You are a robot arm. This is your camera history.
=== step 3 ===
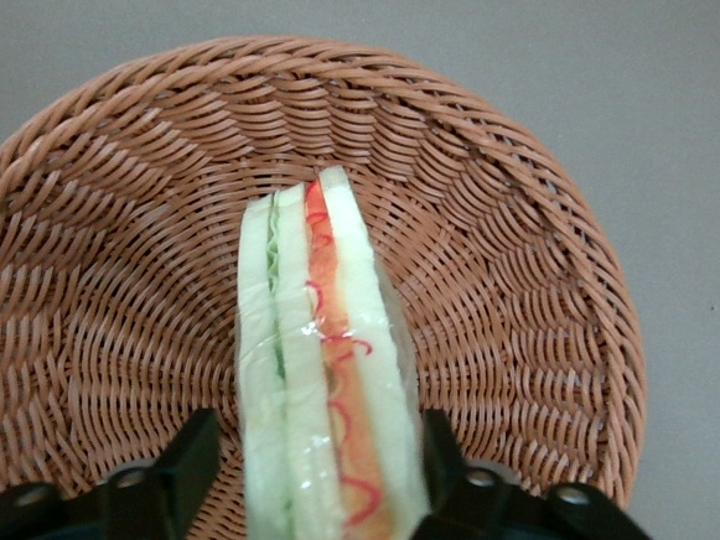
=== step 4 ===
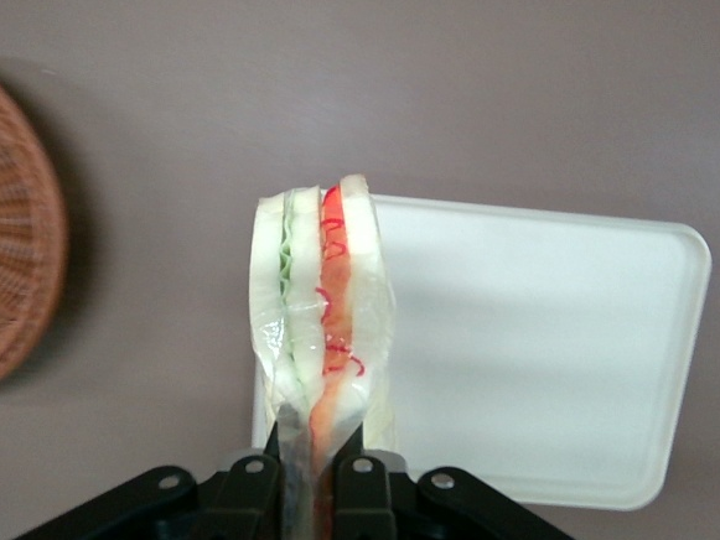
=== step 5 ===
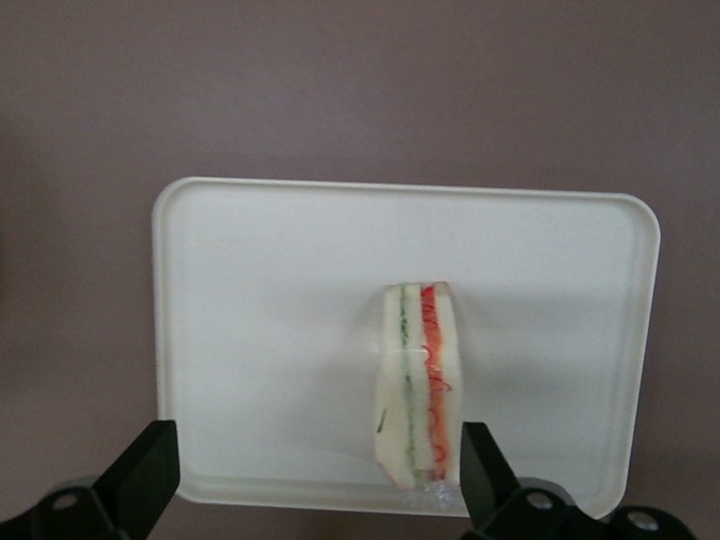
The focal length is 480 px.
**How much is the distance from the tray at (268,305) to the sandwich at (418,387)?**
approximately 13.4cm

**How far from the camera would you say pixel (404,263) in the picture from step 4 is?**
approximately 41.5cm

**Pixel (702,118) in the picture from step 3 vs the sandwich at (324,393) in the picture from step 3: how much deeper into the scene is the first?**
approximately 10.8cm

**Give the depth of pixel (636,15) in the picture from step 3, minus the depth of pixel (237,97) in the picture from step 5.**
-12.1cm

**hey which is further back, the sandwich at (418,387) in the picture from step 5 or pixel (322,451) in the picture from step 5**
pixel (322,451) in the picture from step 5

